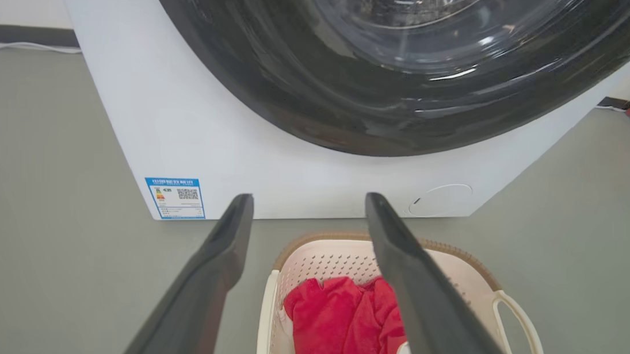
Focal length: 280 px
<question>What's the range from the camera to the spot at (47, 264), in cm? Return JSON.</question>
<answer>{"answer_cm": 39.7}</answer>
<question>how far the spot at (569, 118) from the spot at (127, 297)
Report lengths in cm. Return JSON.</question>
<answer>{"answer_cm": 68.2}</answer>
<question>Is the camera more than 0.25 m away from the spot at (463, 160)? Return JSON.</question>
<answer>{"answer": true}</answer>
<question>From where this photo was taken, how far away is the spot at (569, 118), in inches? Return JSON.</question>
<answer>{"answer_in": 15.5}</answer>
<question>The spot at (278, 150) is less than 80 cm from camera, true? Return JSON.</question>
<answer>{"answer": true}</answer>
